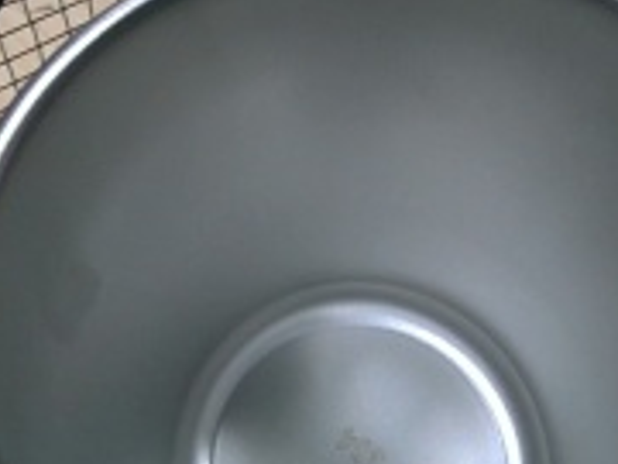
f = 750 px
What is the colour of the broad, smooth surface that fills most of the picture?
Grey
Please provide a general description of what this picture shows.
The picture shows a close view of a round, smooth grey object that appears metallic, with a shiny rim and a circular ridge, and a beige area crossed by dark lines in the upper-left corner.
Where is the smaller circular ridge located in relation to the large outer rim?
The smaller circular ridge is inside the large outer rim.
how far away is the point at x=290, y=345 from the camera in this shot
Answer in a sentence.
The range from the camera to the point at x=290, y=345 is 0.105 m.
